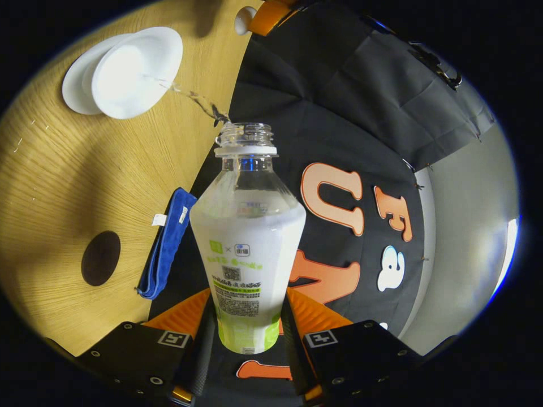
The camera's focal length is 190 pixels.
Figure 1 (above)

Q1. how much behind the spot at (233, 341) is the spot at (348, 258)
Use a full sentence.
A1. Depth-wise, the spot at (348, 258) exceeds the spot at (233, 341) by 19.0 inches.

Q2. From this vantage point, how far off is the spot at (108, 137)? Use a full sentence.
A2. Relative to the camera, the spot at (108, 137) sits at a depth of 5.0 inches.

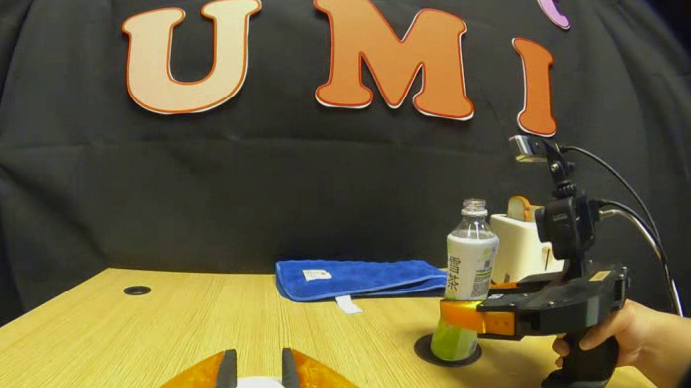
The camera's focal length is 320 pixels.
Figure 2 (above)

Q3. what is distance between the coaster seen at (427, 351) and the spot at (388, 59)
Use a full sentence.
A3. The segment joining the coaster seen at (427, 351) and the spot at (388, 59) has a length of 25.9 inches.

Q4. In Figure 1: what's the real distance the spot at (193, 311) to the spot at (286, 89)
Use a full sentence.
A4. Measured point to point, the spot at (193, 311) and the spot at (286, 89) are 31.8 inches apart.

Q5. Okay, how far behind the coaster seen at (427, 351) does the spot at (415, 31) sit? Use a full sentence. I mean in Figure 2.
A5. The front-to-back separation from the coaster seen at (427, 351) back to the spot at (415, 31) is 10.7 inches.

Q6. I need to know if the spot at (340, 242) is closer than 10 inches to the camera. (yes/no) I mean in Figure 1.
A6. No.

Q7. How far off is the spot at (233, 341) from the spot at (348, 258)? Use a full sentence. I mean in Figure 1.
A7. In the real scene, the spot at (348, 258) and the spot at (233, 341) are separated by 22.8 inches, point to point.

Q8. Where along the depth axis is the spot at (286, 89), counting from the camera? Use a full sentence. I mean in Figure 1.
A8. In camera coordinates, the spot at (286, 89) has a depth of 23.8 inches.

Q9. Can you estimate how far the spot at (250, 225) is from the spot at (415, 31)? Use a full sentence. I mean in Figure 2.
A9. In the real scene, the spot at (415, 31) and the spot at (250, 225) are separated by 26.2 inches, point to point.

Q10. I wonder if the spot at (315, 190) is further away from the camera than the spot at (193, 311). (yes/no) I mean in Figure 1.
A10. Yes.

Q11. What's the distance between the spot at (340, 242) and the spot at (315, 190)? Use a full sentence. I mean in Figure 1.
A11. Measured point to point, the spot at (340, 242) and the spot at (315, 190) are 8.9 inches apart.

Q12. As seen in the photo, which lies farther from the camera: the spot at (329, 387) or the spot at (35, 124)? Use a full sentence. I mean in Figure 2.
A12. Between the spot at (329, 387) and the spot at (35, 124), the more distant from the lens is the spot at (35, 124).

